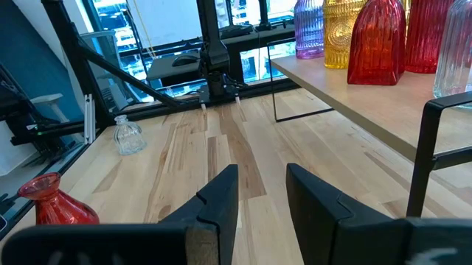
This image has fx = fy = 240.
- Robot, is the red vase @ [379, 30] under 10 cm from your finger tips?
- No.
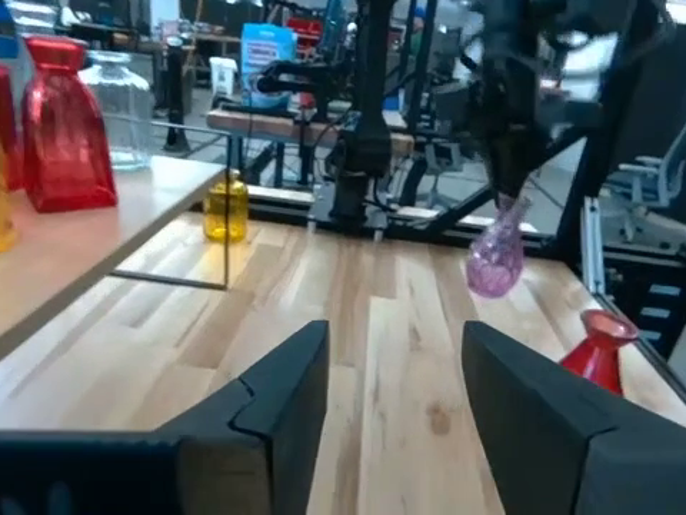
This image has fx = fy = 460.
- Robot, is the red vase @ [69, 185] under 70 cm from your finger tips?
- Yes.
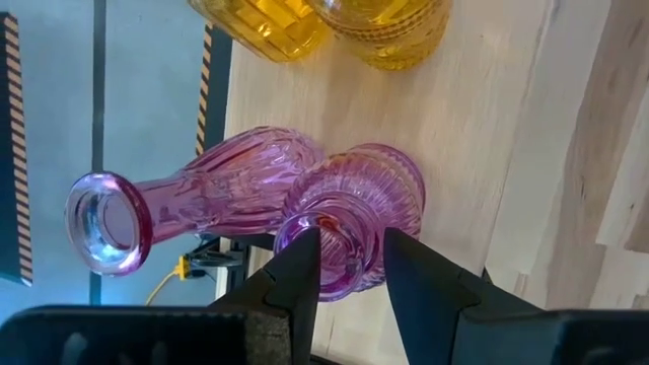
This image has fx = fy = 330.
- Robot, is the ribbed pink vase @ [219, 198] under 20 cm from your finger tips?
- Yes.
